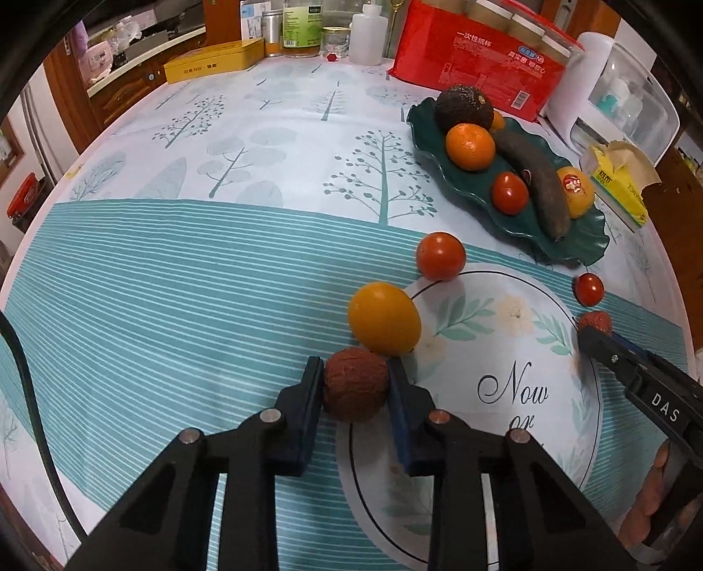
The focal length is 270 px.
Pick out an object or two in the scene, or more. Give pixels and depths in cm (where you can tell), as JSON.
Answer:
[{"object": "small yellow fruit", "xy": [384, 318], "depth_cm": 11.4}, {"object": "rough brown fruit", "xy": [356, 384], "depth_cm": 10.3}, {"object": "yellow tin", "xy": [215, 59]}]

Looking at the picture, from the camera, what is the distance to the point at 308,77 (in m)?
0.293

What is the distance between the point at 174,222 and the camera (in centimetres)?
15.8

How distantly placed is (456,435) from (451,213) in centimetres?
16.2

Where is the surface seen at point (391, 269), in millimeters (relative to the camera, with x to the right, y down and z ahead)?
(24, -17, 157)

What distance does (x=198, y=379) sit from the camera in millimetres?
118

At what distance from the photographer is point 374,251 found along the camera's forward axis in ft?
0.530

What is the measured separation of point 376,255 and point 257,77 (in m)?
0.369

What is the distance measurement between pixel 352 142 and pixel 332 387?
0.671 feet

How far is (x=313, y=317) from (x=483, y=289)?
4.22 inches

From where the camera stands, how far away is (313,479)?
10.5 centimetres

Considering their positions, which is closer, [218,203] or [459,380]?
[459,380]

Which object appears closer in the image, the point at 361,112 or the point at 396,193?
the point at 396,193

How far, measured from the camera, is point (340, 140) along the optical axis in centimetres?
21.2

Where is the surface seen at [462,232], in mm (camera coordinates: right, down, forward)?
(80, -47, 177)

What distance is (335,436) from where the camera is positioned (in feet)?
0.378

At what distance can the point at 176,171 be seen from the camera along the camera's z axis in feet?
0.597

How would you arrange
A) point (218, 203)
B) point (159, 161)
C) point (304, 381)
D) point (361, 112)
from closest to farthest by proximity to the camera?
point (304, 381)
point (218, 203)
point (159, 161)
point (361, 112)
